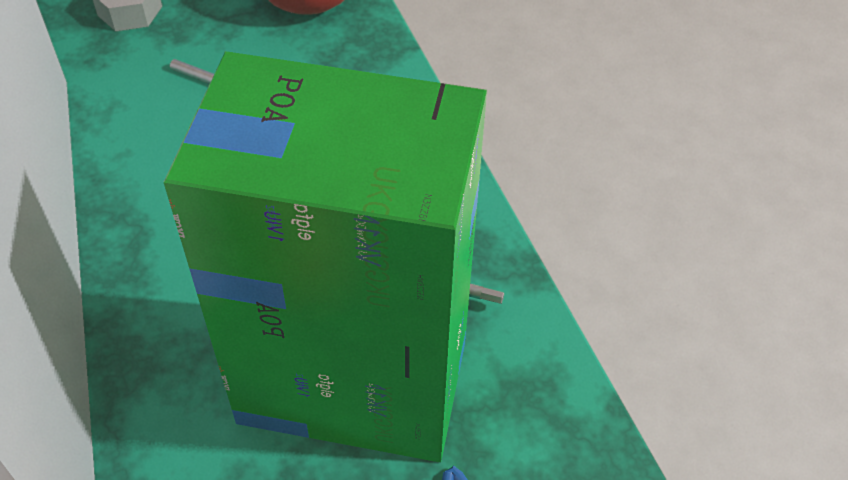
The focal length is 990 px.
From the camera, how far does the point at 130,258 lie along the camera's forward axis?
1.552 feet

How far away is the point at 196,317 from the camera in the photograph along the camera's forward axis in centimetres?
45.4

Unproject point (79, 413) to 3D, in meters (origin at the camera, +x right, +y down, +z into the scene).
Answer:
(-0.140, 0.070, 0.402)

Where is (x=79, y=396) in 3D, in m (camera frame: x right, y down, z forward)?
(-0.142, 0.065, 0.409)

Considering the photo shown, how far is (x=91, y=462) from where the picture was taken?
0.406m

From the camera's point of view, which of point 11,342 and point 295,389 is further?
point 295,389

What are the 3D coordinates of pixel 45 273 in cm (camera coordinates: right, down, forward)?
(-15.0, 1.3, 39.2)

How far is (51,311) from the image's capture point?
389 mm

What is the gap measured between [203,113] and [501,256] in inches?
7.96

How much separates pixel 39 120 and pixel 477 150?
0.746 ft

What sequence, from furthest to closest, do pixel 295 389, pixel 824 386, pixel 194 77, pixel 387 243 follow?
pixel 824 386 → pixel 194 77 → pixel 295 389 → pixel 387 243

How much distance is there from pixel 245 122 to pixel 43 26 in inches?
9.92

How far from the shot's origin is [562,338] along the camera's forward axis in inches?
17.69

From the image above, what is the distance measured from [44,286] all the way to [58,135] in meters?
0.126

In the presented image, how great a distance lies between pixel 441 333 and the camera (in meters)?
0.332

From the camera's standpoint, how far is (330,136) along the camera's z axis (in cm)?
30.7

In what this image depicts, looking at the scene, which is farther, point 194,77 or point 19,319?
point 194,77

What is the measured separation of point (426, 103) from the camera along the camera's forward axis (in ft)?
1.036

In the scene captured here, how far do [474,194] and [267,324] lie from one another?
3.38 inches

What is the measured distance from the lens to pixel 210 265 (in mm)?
326

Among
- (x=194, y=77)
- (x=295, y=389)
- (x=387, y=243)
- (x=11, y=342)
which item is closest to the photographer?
(x=387, y=243)

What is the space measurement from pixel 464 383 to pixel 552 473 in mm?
55

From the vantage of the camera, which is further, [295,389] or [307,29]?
[307,29]
